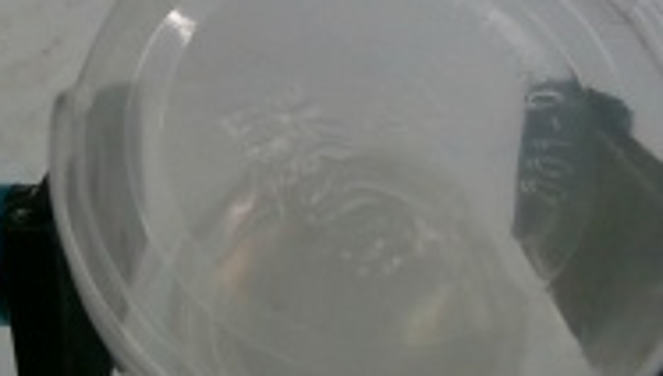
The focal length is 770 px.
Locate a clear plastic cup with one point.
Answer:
(388, 122)

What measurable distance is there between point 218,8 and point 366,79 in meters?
0.020

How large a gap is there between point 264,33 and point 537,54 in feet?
0.106

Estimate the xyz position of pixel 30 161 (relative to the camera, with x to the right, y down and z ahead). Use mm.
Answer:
(-120, -10, 297)

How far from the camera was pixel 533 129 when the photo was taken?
0.301 feet

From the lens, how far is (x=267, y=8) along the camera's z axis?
9.1cm

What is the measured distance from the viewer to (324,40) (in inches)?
3.60

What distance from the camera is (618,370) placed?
82 millimetres

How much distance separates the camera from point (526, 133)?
0.092 m

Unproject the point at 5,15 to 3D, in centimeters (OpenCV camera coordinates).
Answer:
(-14.4, -7.5, 32.1)

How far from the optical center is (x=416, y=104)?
9.2cm

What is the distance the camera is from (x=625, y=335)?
0.083m

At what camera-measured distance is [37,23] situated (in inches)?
12.66
